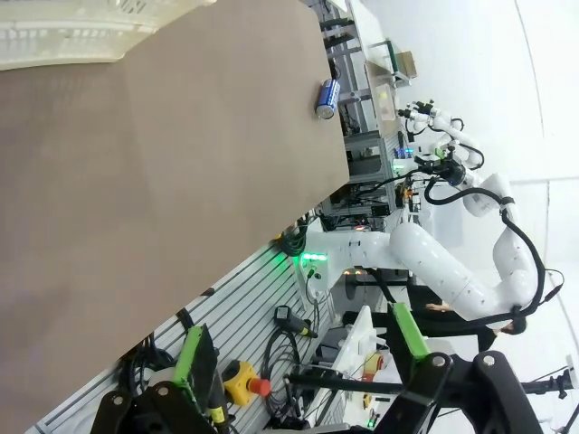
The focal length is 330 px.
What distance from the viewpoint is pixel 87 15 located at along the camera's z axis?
0.200 meters

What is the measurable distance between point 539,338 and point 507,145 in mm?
2322

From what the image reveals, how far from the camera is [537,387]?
1.662ft

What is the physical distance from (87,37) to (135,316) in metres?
0.319

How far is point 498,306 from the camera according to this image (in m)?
0.770

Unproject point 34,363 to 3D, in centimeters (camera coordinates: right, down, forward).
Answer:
(-25.5, 14.1, 23.4)

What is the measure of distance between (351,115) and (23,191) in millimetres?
4079

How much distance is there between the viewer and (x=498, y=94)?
10.625ft

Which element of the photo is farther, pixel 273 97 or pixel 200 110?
pixel 273 97

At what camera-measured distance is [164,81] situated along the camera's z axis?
1.357 feet

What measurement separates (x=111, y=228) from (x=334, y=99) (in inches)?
29.23

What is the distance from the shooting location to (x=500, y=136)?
11.153ft

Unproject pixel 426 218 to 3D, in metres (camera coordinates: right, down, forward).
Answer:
(1.243, -0.036, 2.824)

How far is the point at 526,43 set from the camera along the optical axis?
2.802 meters

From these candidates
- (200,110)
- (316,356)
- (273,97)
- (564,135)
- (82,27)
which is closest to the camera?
(82,27)

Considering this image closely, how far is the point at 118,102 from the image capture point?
1.139 feet

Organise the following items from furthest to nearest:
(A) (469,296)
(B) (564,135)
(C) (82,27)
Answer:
(B) (564,135) → (A) (469,296) → (C) (82,27)

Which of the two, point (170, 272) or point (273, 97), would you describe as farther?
point (273, 97)

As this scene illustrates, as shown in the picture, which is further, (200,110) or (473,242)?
(473,242)

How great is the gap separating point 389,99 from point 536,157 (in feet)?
7.510

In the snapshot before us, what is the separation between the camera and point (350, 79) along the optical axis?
4.011 meters

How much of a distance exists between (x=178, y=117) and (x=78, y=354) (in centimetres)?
34.1

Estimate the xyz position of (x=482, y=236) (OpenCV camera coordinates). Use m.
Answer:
(2.409, 0.177, 3.630)
